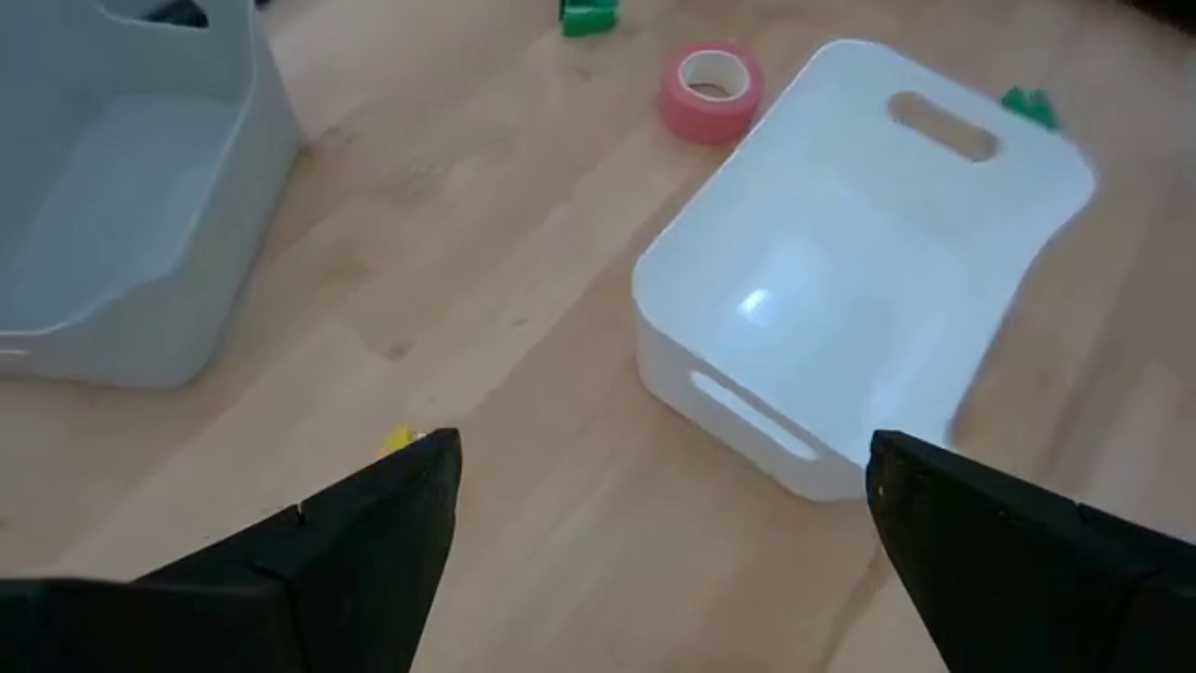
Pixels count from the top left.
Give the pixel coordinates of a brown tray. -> This photo doesn't show any brown tray.
Please work out how wide the white tray @ (972,243) is. Tell me briefly. -> 14.0 cm or so.
